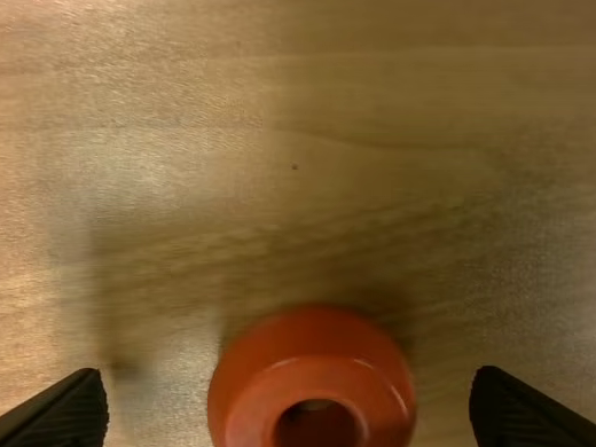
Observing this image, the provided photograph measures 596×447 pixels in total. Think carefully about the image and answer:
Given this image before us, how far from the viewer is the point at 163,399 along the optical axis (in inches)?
4.06

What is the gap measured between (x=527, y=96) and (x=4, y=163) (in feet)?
0.342

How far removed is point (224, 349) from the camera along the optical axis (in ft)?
0.331

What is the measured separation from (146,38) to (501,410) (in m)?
0.089

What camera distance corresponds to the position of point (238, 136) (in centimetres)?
8.8

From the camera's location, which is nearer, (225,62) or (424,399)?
(225,62)

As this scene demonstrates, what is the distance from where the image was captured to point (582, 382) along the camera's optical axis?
11.1 centimetres

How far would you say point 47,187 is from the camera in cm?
8.8

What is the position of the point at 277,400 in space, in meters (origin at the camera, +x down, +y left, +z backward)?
(0.033, 0.004, -0.082)

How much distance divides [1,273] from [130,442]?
50mm

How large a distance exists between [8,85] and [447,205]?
3.52 inches

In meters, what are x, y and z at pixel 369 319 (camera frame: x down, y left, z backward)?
(0.022, -0.016, -0.101)

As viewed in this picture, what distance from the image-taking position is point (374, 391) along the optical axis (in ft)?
0.268

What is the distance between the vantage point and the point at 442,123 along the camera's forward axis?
91mm

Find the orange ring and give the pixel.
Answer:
(310, 339)

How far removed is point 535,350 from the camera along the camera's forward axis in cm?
10.7

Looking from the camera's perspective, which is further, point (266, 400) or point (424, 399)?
point (424, 399)
